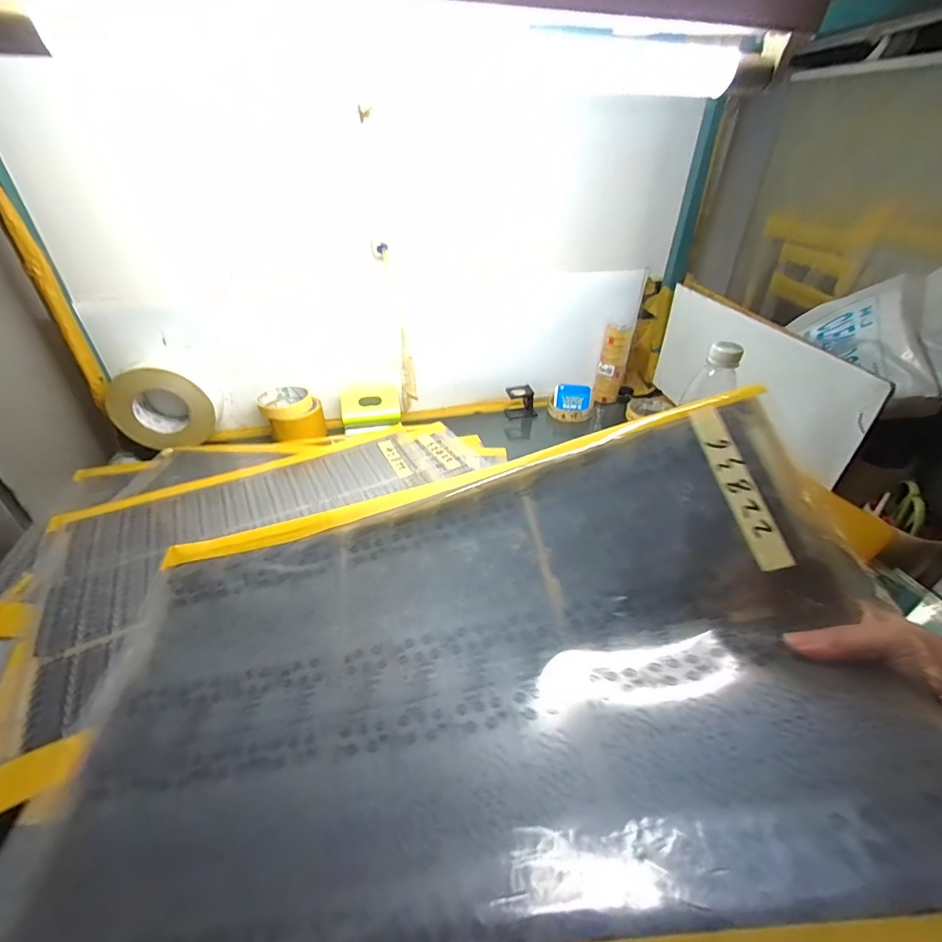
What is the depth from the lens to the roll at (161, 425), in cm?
69.3
